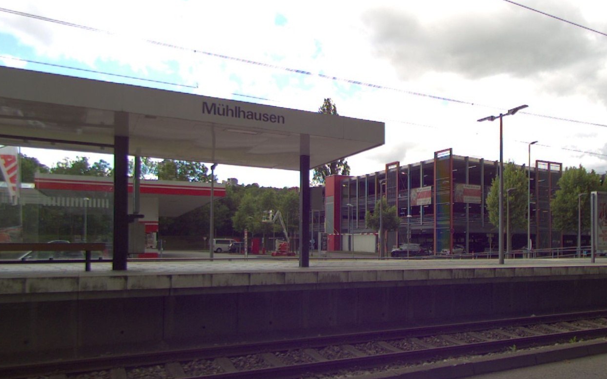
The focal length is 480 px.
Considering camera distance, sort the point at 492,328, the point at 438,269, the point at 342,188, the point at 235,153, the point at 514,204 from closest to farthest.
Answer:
1. the point at 492,328
2. the point at 438,269
3. the point at 235,153
4. the point at 514,204
5. the point at 342,188

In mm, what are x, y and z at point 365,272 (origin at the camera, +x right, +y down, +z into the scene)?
(1124, 1443, 8588)

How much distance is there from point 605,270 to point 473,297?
4074 millimetres

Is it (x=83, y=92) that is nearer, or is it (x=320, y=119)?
(x=83, y=92)

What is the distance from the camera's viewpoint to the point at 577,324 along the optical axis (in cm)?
898

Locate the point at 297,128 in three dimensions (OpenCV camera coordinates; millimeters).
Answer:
(-88, -1027, 8708)

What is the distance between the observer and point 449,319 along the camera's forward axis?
8.56 m

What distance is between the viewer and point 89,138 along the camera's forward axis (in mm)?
9862

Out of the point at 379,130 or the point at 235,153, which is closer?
the point at 379,130

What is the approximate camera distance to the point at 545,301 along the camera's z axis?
1144cm

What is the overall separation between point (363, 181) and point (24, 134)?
61.2 metres

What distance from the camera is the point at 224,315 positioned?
8206 millimetres

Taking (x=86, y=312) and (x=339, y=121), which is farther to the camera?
(x=339, y=121)

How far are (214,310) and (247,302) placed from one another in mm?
575

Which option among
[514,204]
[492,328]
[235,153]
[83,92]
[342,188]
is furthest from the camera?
[342,188]

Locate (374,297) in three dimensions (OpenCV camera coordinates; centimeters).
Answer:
(142, 208, 944)

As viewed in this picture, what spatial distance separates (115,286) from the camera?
6945 millimetres

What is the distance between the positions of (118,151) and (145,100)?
2026 millimetres

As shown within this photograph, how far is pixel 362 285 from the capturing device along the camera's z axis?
929cm

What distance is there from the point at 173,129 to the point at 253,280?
3117 millimetres

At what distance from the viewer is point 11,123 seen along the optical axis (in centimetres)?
886

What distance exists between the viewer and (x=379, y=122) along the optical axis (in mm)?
9406

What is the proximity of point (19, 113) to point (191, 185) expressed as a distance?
3086 centimetres
